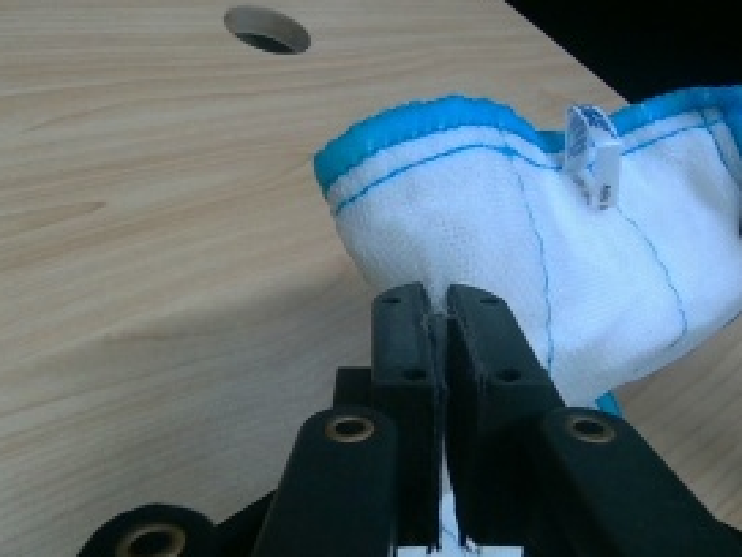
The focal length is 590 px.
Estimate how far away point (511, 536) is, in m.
0.079
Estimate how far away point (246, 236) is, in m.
0.235
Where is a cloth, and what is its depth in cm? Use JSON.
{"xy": [623, 279], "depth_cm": 13.3}
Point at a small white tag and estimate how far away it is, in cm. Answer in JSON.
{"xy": [590, 132], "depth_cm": 13.3}
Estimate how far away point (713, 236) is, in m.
0.151
